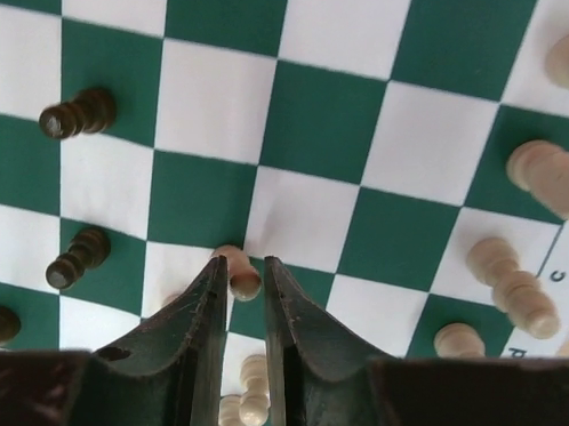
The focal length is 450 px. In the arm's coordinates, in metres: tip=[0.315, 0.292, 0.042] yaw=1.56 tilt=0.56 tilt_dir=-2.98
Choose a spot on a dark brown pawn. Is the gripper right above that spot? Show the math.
Dark brown pawn: pixel (88, 250)
Going straight down, the gripper lands at: (248, 257)
Gap right in the picture ~ -0.061 m
Gap up in the picture ~ -0.003 m
Picture right, in the arm's axes = (cos(yaw), sin(yaw)) = (cos(1.56), sin(1.56)) = (0.011, 1.000)
Picture up, in the arm's axes = (-sin(yaw), cos(yaw)) = (-1.000, 0.011)
Move = gap right * picture right + gap up * picture up = -0.061 * (0.011, 1.000) + (-0.003) * (-1.000, 0.011) = (0.002, -0.061) m
Goal = tip + move = (0.315, 0.292) + (0.002, -0.061) = (0.317, 0.231) m
Length of the move = sqrt(0.002**2 + (-0.061)**2) = 0.061 m
Lined up (within 0.02 m)? 0.061 >= 0.02, so no
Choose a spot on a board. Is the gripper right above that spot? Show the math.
Board: pixel (329, 90)
Going straight down, the gripper lands at: (248, 257)
Gap right in the picture ~ 0.025 m
Gap up in the picture ~ 0.055 m
Picture right, in the arm's axes = (cos(yaw), sin(yaw)) = (cos(1.56), sin(1.56)) = (0.011, 1.000)
Picture up, in the arm's axes = (-sin(yaw), cos(yaw)) = (-1.000, 0.011)
Move = gap right * picture right + gap up * picture up = 0.025 * (0.011, 1.000) + 0.055 * (-1.000, 0.011) = (-0.055, 0.026) m
Goal = tip + move = (0.315, 0.292) + (-0.055, 0.026) = (0.260, 0.318) m
Length of the move = sqrt((-0.055)**2 + 0.026**2) = 0.061 m
Lined up (within 0.02 m)? 0.061 >= 0.02, so no
